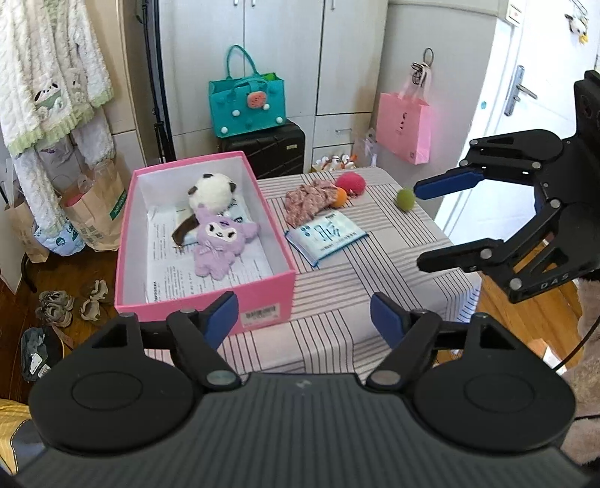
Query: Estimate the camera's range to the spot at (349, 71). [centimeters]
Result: roughly 121.3 centimeters
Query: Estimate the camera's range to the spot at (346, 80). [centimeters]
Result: roughly 124.2 centimeters
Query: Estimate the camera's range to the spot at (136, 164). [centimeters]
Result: roughly 122.1 centimeters
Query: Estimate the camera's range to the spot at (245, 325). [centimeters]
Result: roughly 33.6 centimeters
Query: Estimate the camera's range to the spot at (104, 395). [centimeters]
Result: roughly 4.1 centimeters
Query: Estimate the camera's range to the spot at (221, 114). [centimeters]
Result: roughly 96.5 centimeters
